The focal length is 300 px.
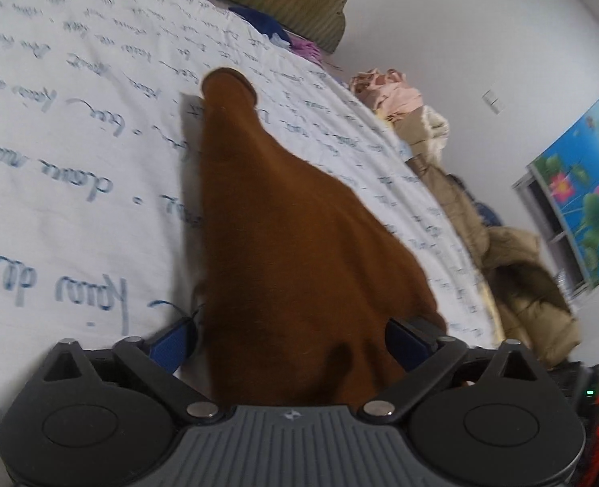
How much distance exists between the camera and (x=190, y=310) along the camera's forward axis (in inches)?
5.51

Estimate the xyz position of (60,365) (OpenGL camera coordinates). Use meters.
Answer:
(-0.078, -0.040, -0.069)

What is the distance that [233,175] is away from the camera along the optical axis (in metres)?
0.17

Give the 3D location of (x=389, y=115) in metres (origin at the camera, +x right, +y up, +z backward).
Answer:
(0.340, 0.481, -1.027)

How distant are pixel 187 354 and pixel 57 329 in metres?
0.06

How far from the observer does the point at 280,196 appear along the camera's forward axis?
175mm

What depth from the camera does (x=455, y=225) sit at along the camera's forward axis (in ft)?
1.99

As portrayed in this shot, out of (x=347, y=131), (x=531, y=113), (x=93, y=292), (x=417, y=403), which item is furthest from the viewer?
(x=531, y=113)

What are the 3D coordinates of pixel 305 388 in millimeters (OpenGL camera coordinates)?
(3, -67, -127)

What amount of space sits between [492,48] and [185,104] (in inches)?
95.38

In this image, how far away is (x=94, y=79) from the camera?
0.579 feet

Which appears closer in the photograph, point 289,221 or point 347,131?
point 289,221

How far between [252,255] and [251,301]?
0.02 metres

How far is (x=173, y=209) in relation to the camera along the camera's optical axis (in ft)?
0.56

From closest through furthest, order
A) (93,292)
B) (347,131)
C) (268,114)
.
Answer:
(93,292)
(268,114)
(347,131)

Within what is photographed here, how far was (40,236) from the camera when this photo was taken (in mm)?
103

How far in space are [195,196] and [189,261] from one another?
5.1 cm

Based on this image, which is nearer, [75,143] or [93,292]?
[93,292]

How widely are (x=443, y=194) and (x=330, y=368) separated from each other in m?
0.60

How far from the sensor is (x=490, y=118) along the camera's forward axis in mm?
1757

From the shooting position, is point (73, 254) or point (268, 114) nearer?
point (73, 254)

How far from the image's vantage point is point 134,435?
0.152 feet

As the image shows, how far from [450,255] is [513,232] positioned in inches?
16.72
